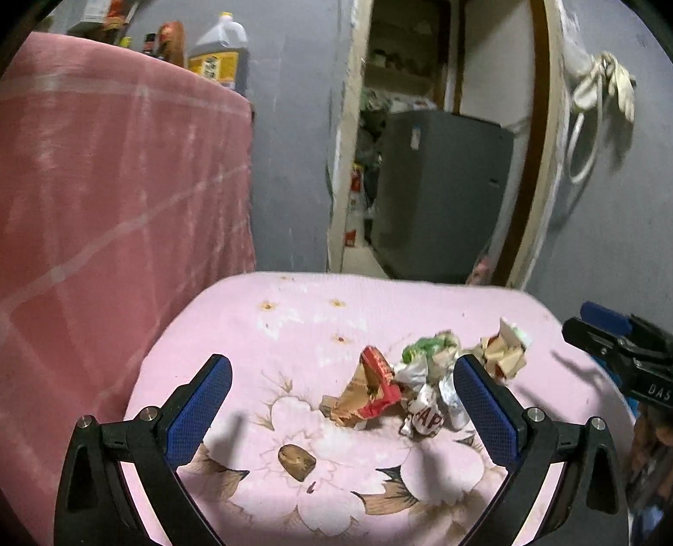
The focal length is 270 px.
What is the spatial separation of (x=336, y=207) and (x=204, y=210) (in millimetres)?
404

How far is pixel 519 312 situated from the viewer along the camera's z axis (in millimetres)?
274

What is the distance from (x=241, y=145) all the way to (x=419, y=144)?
2.639 feet

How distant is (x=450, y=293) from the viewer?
1.016ft

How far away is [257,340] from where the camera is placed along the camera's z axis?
20.0 centimetres

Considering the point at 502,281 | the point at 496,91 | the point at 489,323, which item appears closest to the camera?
the point at 489,323

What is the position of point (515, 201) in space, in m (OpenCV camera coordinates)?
(0.688, -0.280, 0.829)

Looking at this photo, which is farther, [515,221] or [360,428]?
[515,221]

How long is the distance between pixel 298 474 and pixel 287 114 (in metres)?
0.65

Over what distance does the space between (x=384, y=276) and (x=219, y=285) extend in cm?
116.4

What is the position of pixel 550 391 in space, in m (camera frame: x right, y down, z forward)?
(0.190, 0.103, 0.161)

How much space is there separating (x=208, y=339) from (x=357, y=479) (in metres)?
0.15

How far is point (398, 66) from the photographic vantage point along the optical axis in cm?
144.8

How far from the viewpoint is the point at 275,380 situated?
169 millimetres

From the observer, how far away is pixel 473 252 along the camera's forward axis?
1192 millimetres

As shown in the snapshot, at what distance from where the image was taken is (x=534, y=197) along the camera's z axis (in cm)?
72.8

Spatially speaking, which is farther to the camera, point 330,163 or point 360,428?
point 330,163

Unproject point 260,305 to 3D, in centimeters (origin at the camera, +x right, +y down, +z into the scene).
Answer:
(-7.0, 3.0, 23.5)

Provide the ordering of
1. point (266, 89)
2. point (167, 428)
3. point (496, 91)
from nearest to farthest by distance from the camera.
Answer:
point (167, 428) → point (266, 89) → point (496, 91)

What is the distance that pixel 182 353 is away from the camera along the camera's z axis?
17.6 centimetres

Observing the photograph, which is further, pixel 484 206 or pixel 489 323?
pixel 484 206

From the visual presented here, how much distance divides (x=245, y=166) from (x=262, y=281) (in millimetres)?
310

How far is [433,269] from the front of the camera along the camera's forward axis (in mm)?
1218
